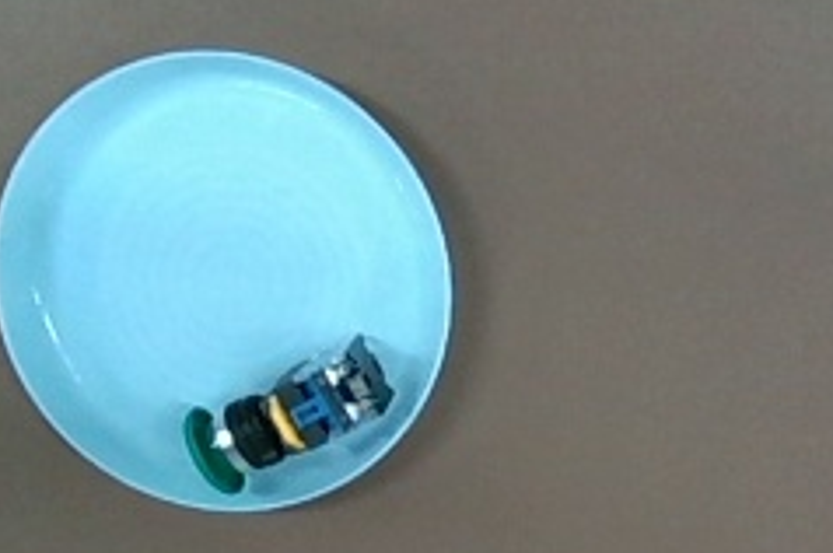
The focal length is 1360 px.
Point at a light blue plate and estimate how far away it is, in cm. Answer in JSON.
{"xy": [208, 218], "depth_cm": 54.9}
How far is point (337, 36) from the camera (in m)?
0.53
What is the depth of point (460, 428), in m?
0.57
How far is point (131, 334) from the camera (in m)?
0.56
